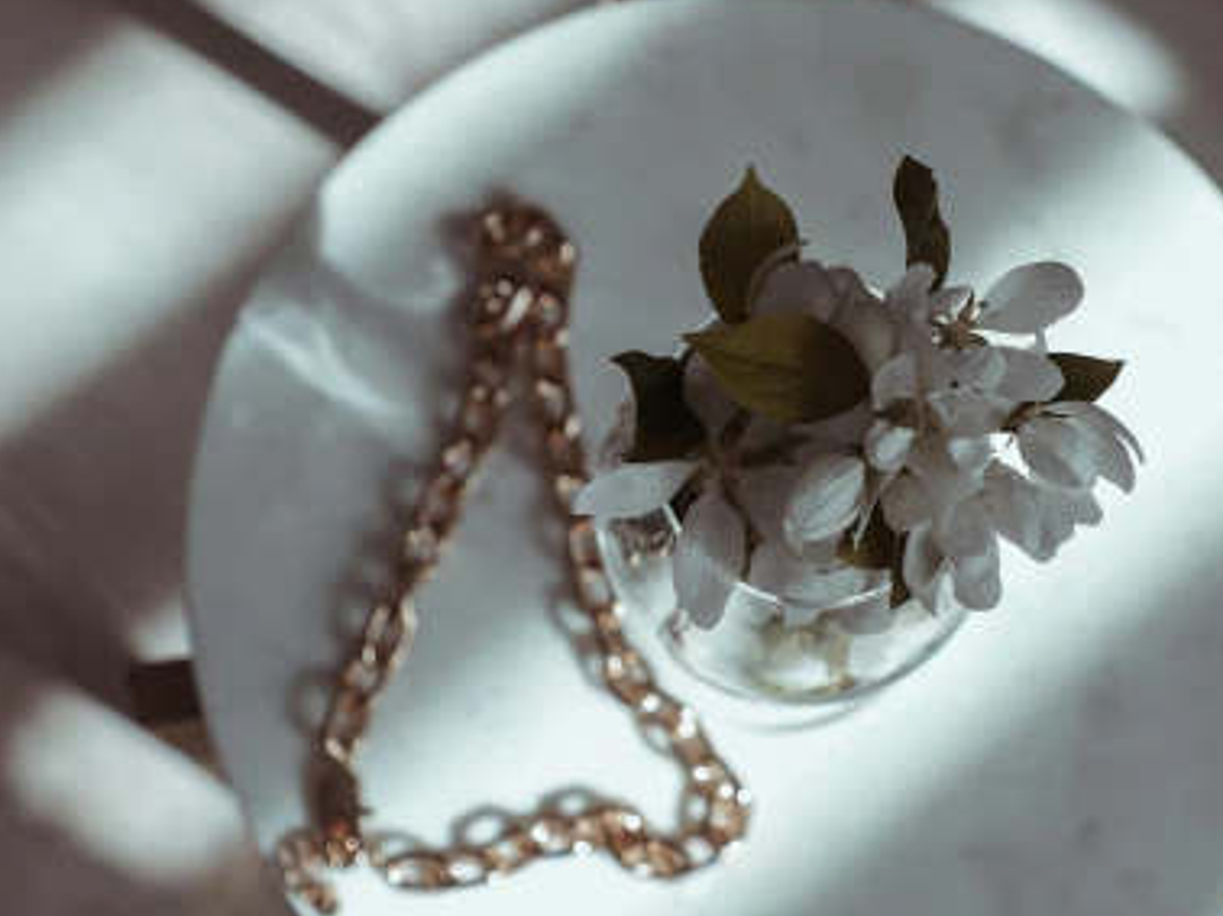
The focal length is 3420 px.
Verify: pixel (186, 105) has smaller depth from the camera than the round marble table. no
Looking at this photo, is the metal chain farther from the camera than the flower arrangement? yes
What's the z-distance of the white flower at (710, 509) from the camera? 96.9 centimetres
